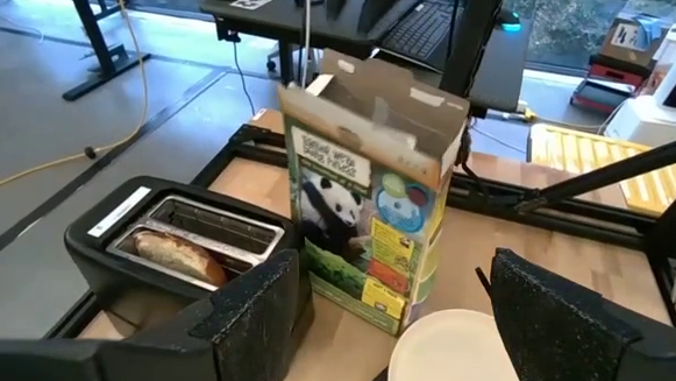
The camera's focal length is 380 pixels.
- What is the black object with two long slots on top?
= A toaster
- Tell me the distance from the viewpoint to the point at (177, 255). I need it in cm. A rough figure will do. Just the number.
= 34
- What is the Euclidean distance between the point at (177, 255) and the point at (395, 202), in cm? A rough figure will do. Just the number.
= 20
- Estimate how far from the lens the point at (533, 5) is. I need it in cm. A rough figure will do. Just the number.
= 258
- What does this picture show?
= A robot gripper's view of a wooden tabletop with a black toaster holding a piece of bread, an open cardboard box with a panda on it, and a pale round plate.
